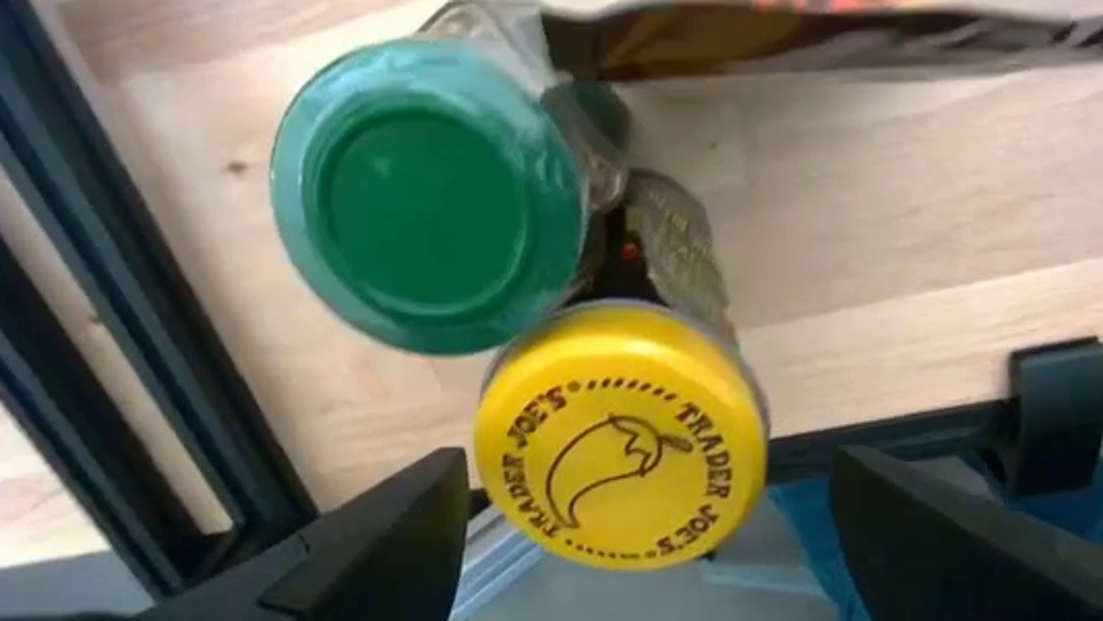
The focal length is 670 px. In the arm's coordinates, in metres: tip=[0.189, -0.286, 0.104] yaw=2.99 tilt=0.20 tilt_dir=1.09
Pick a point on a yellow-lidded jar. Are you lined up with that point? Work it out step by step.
Yellow-lidded jar: at (619, 437)
Where the gripper would land: (640, 478)
Error right in the picture ≈ -0.003 m
Error up in the picture ≈ 0.010 m
Picture right, in the arm's axes = (cos(yaw), sin(yaw)) = (cos(2.99), sin(2.99)) = (-0.989, 0.151)
Picture up, in the arm's axes = (-sin(yaw), cos(yaw)) = (-0.151, -0.989)
Move = error right × picture right + error up × picture up = -0.003 × (-0.989, 0.151) + 0.010 × (-0.151, -0.989) = (0.001, -0.010) m
Goal = tip + move = (0.189, -0.286) + (0.001, -0.010) = (0.190, -0.296) m
Length of the move = √(0.001² + (-0.010)²) = 0.010 m
Lined up (within 0.02 m)? 0.010 < 0.02, so yes
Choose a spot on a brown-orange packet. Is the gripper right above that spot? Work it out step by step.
Brown-orange packet: at (822, 23)
Where the gripper would land: (640, 478)
Error right in the picture ≈ 0.046 m
Error up in the picture ≈ 0.060 m
Picture right, in the arm's axes = (cos(yaw), sin(yaw)) = (cos(2.99), sin(2.99)) = (-0.989, 0.151)
Picture up, in the arm's axes = (-sin(yaw), cos(yaw)) = (-0.151, -0.989)
Move = error right × picture right + error up × picture up = 0.046 × (-0.989, 0.151) + 0.060 × (-0.151, -0.989) = (-0.055, -0.052) m
Goal = tip + move = (0.189, -0.286) + (-0.055, -0.052) = (0.134, -0.338) m
Length of the move = √((-0.055)² + (-0.052)²) = 0.076 m
Lined up (within 0.02 m)? 0.076 ≥ 0.02, so no
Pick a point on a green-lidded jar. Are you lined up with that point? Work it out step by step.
Green-lidded jar: at (431, 195)
Where the gripper would land: (640, 478)
Error right in the picture ≈ -0.031 m
Error up in the picture ≈ 0.044 m
Picture right, in the arm's axes = (cos(yaw), sin(yaw)) = (cos(2.99), sin(2.99)) = (-0.989, 0.151)
Picture up, in the arm's axes = (-sin(yaw), cos(yaw)) = (-0.151, -0.989)
Move = error right × picture right + error up × picture up = -0.031 × (-0.989, 0.151) + 0.044 × (-0.151, -0.989) = (0.024, -0.048) m
Goal = tip + move = (0.189, -0.286) + (0.024, -0.048) = (0.213, -0.334) m
Length of the move = √(0.024² + (-0.048)²) = 0.054 m
Lined up (within 0.02 m)? 0.054 ≥ 0.02, so no
